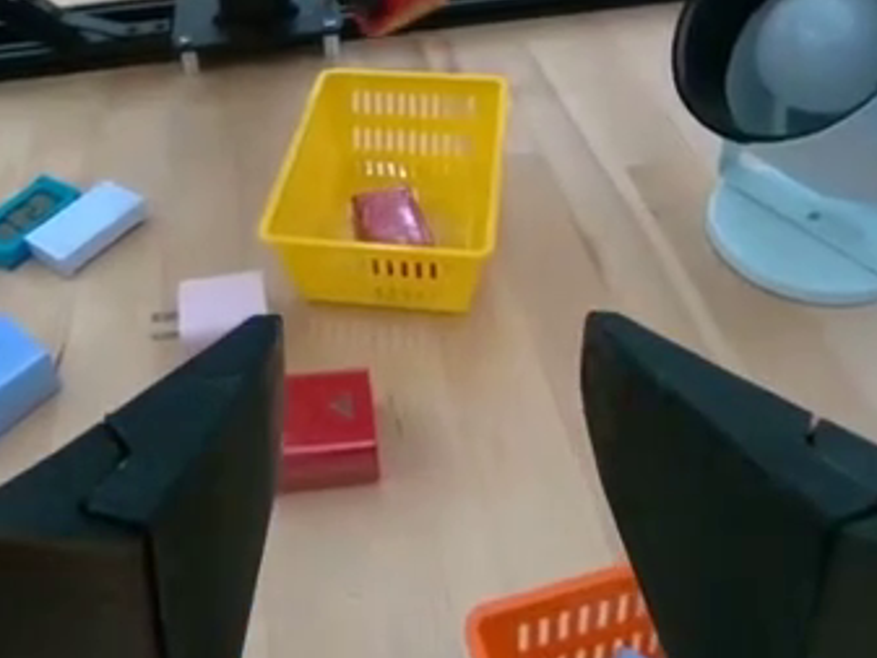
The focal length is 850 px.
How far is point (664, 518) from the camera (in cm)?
8.3
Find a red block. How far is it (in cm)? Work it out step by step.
Pixel: (329, 435)
Edge pixels: (322, 371), (331, 486)
Size in the image = sqrt((331 - 322)**2 + (486 - 371)**2) = 115 px
Actual size ~ 4.9 cm
Depth = focal length * actual size / size in the image = 850 * 4.9 / 115 = 36.2 cm
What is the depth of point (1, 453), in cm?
38.7
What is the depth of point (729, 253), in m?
0.448
